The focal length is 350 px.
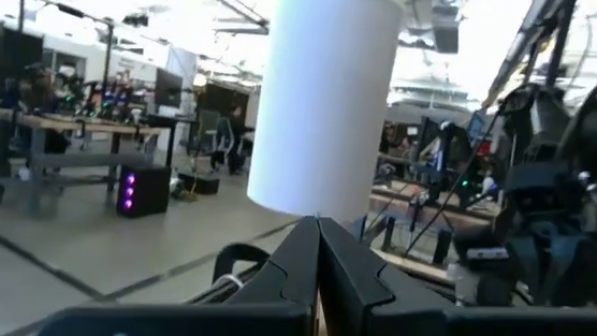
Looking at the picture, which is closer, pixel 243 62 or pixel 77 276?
pixel 77 276

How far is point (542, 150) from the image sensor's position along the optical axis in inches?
18.55

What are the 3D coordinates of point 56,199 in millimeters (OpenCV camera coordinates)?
(-2645, 340, 3694)

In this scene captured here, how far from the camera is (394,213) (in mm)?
1733

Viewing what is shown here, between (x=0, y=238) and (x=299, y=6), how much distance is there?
3240mm

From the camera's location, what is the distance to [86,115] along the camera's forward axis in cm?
391.8

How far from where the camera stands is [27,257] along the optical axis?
236.8cm

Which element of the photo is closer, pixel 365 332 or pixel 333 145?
pixel 365 332

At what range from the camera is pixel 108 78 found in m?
4.52

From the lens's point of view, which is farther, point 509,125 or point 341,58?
point 509,125

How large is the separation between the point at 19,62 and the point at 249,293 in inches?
202.96

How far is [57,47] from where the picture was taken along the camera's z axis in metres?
4.20

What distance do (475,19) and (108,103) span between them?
4658mm

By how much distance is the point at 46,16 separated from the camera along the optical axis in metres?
4.28

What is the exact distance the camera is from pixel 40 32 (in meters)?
4.16

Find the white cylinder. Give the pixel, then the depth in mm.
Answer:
[326,98], 382 mm

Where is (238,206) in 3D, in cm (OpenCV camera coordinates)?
(-81.1, 52.5, 468.4)

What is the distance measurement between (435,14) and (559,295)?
4756 mm
